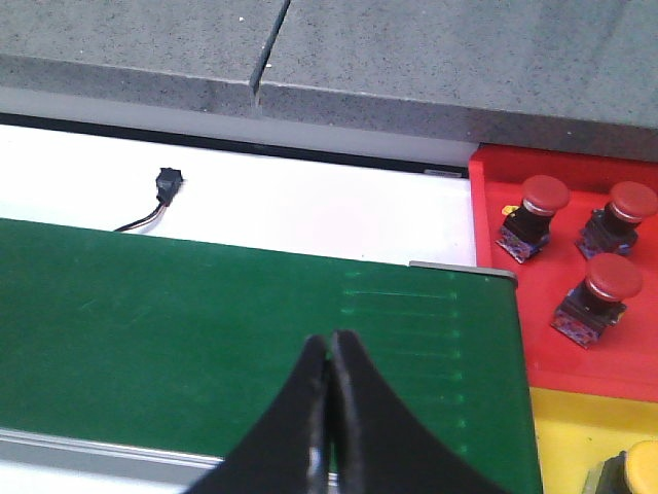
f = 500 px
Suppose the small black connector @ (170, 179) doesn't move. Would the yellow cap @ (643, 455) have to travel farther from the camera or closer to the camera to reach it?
Farther.

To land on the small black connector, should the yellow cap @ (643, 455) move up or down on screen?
Up.

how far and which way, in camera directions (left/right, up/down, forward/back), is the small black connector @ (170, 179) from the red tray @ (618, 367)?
Left by 37.8 cm, up by 15.7 cm, forward by 9.8 cm.

